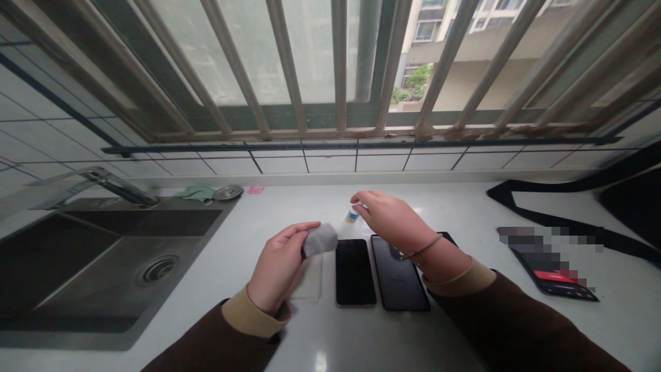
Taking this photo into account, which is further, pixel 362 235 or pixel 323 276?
pixel 362 235

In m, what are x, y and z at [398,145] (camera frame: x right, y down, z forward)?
(0.167, -0.147, 0.441)

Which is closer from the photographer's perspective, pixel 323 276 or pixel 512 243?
pixel 323 276

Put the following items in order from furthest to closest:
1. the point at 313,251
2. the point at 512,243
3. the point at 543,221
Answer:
the point at 543,221 > the point at 512,243 > the point at 313,251

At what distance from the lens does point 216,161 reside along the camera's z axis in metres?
0.497

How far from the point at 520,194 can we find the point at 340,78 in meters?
0.578

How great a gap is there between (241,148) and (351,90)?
37.6 centimetres

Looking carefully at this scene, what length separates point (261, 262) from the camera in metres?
0.246

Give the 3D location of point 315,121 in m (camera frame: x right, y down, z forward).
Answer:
(-0.060, -0.264, 0.501)

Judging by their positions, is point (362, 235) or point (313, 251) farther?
point (362, 235)

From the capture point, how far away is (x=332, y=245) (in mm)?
312

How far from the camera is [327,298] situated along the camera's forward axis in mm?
285

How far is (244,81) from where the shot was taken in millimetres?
346

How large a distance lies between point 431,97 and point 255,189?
58.1 cm

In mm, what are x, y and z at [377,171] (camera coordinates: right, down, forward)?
(132, -64, 519)

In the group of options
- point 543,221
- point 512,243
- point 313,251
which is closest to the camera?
point 313,251

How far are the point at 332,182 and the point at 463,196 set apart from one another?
0.401 m

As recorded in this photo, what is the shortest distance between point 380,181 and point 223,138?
0.473m

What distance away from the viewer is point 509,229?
0.367 meters

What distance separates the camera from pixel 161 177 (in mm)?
551

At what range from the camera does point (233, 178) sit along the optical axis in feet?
1.785

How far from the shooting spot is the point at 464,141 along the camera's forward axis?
43.3 centimetres

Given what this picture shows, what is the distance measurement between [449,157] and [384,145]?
0.221 meters
